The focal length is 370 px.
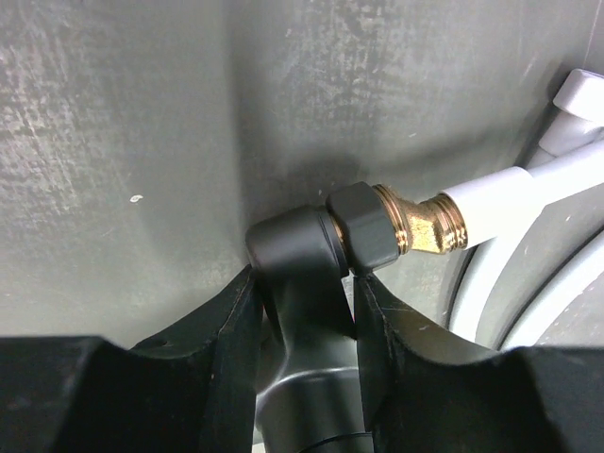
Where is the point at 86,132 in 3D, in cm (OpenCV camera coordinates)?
(-6.4, -2.7, 10.6)

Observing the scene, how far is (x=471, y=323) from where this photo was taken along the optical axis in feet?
0.66

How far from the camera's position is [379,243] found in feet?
0.38

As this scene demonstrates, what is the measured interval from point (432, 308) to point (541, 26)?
13.7cm

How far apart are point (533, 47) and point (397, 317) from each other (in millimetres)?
102

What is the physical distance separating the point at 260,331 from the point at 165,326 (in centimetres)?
5.8

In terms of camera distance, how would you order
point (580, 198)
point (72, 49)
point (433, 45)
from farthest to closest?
1. point (580, 198)
2. point (433, 45)
3. point (72, 49)

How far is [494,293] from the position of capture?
205mm

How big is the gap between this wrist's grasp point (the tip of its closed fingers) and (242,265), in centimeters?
2.7

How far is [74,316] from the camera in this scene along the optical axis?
5.75 inches

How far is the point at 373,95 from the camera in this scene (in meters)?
0.12

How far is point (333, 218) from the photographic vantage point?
121 millimetres

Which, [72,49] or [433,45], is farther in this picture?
[433,45]

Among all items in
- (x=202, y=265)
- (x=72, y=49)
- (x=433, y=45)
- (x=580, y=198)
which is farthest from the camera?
(x=580, y=198)

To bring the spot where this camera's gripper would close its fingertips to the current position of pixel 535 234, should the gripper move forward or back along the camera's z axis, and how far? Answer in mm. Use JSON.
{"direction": "forward", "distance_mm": 33}

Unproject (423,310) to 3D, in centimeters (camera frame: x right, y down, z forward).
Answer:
(6.3, 4.5, 20.0)

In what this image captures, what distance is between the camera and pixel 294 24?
10.1 cm

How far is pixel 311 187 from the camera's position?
0.14 metres

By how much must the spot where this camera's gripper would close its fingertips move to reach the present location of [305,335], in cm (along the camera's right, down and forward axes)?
(-0.1, 1.9, -2.0)

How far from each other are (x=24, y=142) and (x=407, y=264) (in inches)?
5.95

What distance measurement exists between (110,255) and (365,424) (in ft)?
0.34

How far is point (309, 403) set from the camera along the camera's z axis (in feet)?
0.42

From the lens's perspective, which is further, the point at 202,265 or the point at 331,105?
the point at 202,265

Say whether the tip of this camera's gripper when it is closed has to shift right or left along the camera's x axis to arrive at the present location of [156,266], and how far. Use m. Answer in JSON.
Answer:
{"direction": "left", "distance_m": 0.058}

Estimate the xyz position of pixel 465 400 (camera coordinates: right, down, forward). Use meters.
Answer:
(0.020, 0.022, 0.046)

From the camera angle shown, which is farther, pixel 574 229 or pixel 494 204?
pixel 574 229

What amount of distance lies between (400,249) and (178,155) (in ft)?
0.25
